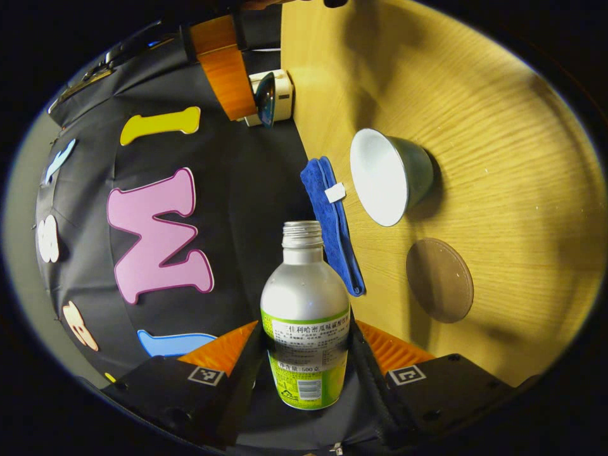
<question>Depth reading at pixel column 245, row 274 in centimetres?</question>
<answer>Looking through the camera, pixel column 245, row 274 is about 47 cm away.</answer>
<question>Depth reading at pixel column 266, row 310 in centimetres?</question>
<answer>Looking through the camera, pixel column 266, row 310 is about 11 cm away.</answer>
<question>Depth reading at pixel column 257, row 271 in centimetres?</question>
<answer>Looking through the camera, pixel column 257, row 271 is about 48 cm away.</answer>
